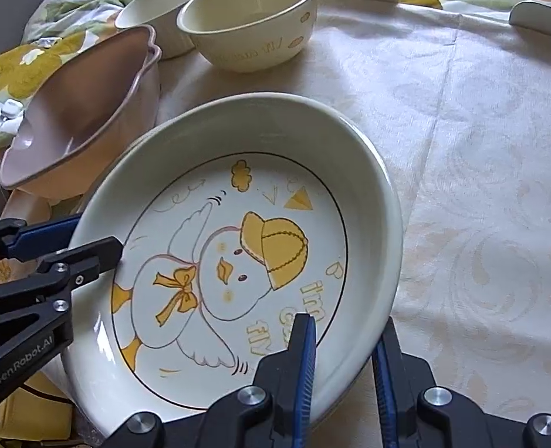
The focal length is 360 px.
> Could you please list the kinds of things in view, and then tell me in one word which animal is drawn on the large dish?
Duck
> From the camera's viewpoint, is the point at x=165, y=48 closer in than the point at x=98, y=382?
nope
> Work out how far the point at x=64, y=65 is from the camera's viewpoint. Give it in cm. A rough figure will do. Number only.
28
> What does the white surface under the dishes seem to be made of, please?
Patterned white fabric
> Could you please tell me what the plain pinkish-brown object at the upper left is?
It is a pinkish-brown bowl.
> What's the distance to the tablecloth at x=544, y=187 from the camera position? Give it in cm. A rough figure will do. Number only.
17
